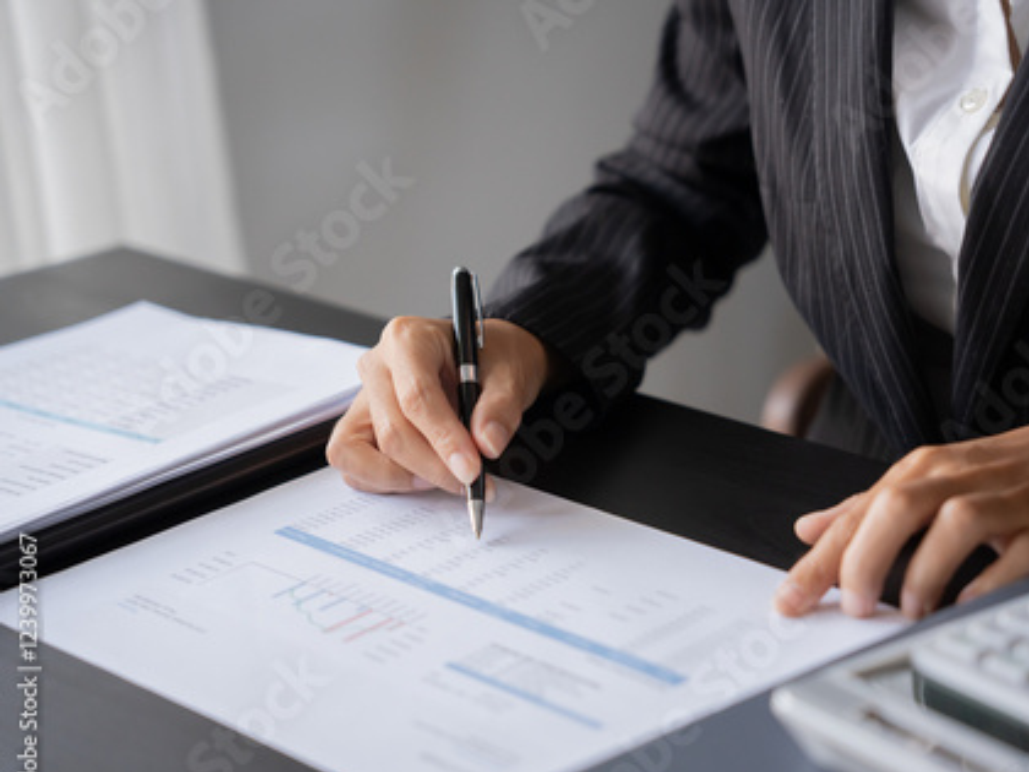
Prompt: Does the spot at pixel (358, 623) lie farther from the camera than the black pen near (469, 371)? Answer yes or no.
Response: no

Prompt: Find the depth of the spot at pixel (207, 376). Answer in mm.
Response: 1149 mm

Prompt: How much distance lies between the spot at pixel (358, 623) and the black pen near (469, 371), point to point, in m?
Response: 0.188 m

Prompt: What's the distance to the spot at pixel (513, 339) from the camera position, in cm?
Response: 111.8 cm

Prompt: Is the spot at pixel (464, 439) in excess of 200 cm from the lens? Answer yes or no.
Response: no

